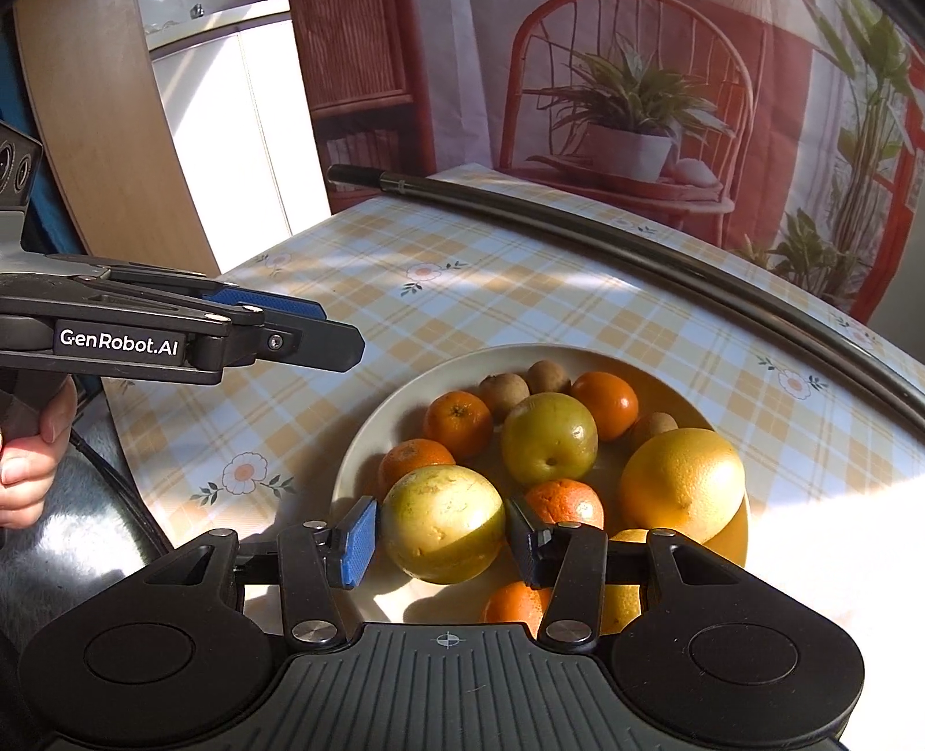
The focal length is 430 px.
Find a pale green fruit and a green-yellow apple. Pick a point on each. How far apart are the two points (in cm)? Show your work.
Pale green fruit: at (441, 523), depth ≈ 12.3 cm
Green-yellow apple: at (548, 438), depth ≈ 18.1 cm
Difference in the image plane ≈ 5.0 cm
Depth difference = 18.1 - 12.3 = 5.8 cm
Straight-line distance = √(difference in the image plane² + depth difference²) = √(5.0² + 5.8²) = 7.7 cm
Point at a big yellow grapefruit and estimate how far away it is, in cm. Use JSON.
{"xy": [683, 476], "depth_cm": 15.2}
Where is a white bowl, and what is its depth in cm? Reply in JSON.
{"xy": [370, 438], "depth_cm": 21.5}
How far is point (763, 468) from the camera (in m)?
0.204
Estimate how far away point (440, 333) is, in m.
0.307
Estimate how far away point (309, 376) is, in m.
0.288
